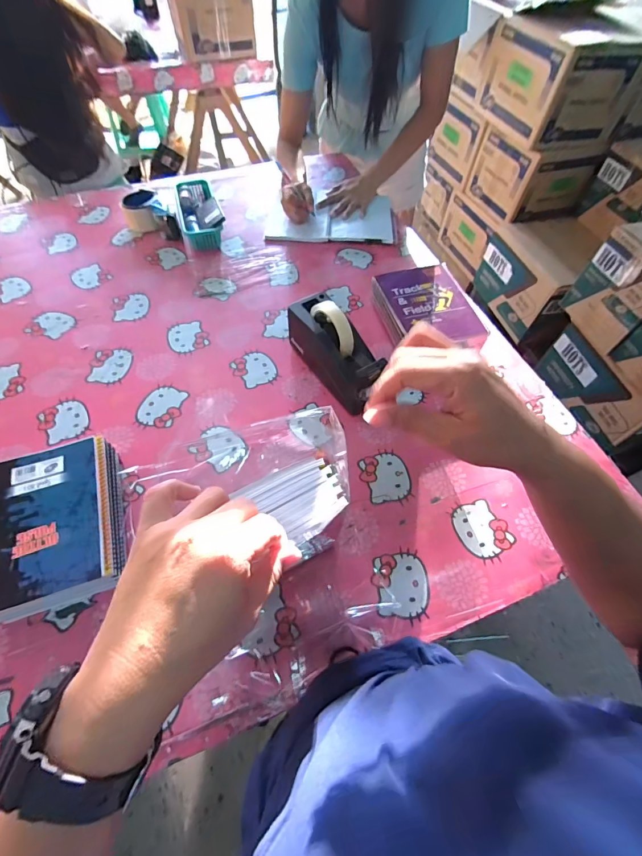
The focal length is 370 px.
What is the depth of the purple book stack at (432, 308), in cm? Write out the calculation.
Endpoints: (375, 305), (475, 305)
True span ≈ 19.4 cm
Span in the image = 475 - 375 = 100 px
Depth = focal length * true span / span in the image = 370 * 19.4 / 100 = 71.8 cm
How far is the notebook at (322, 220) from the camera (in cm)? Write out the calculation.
Endpoints: (267, 220), (393, 222)
True span ≈ 31.5 cm
Span in the image = sqrt((393 - 267)^2 + (222 - 220)^2) = 126 px
Depth = focal length * true span / span in the image = 370 * 31.5 / 126 = 92.5 cm
